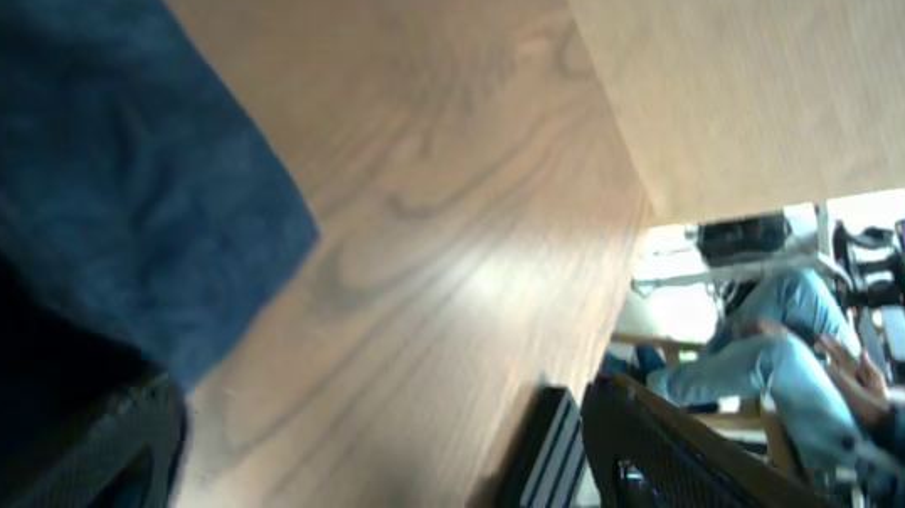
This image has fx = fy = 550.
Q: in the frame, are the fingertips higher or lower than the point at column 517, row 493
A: Higher
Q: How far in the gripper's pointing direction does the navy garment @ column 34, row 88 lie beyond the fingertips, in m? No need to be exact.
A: About 0.13 metres
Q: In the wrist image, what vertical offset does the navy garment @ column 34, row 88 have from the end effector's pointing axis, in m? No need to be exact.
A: 0.02 metres up
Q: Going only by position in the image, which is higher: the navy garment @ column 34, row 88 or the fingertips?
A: The navy garment @ column 34, row 88
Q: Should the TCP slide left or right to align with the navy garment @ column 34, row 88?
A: Left
